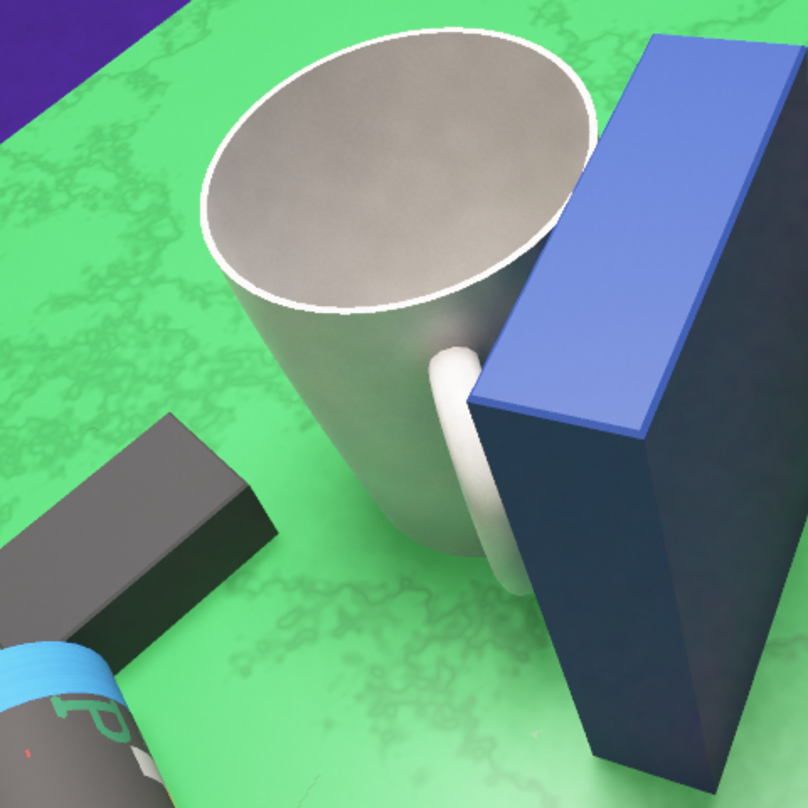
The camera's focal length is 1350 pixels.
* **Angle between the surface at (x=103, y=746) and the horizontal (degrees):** 52
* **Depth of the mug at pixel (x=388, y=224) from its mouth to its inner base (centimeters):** 9.1
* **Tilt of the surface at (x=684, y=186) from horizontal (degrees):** 0
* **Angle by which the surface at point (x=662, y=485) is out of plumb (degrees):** 0
